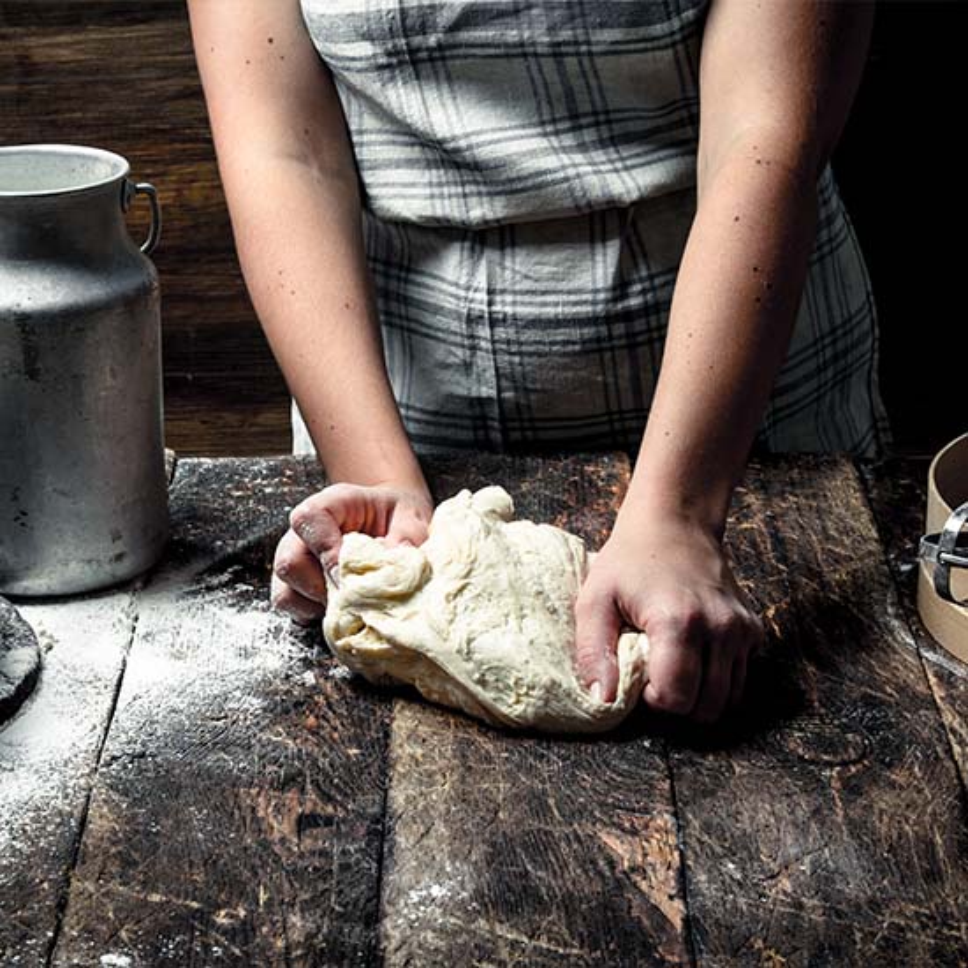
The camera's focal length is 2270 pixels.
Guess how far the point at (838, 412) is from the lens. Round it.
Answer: 1.7 metres
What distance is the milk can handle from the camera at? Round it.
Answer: 1.4 metres
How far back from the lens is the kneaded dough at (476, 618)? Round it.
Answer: 1.3 metres
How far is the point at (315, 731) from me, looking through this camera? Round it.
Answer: 1.2 metres
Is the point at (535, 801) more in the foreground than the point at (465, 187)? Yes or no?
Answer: yes
